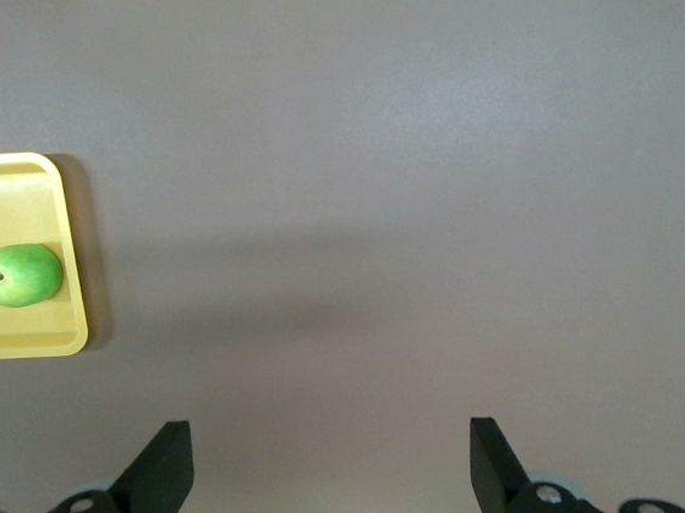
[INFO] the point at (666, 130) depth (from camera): 21.4 inches
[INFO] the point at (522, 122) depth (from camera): 21.9 inches
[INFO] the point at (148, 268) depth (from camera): 25.0 inches
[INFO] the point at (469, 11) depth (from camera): 21.2 inches
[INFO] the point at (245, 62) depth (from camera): 22.5 inches
